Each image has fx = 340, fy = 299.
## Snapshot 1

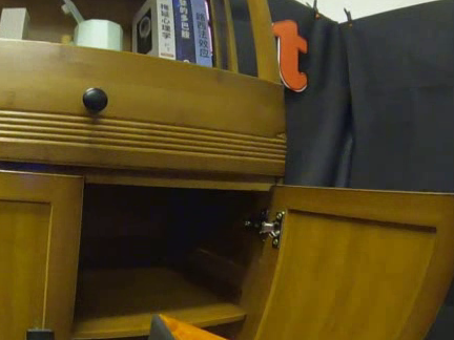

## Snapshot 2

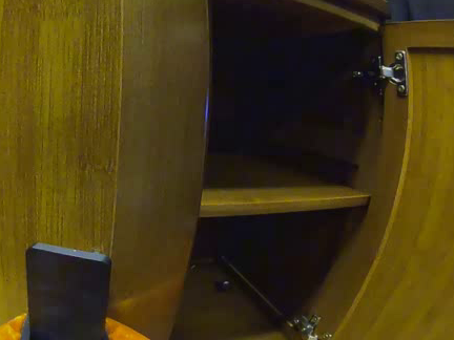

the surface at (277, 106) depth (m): 0.511
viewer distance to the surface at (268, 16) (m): 0.339
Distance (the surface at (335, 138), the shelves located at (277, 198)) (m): 0.147
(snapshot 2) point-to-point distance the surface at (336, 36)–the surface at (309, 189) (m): 0.210
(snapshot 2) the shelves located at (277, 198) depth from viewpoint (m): 0.309
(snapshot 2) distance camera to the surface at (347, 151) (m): 0.387
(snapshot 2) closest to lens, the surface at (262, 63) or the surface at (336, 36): surface at (336, 36)
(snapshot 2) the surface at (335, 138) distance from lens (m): 0.403
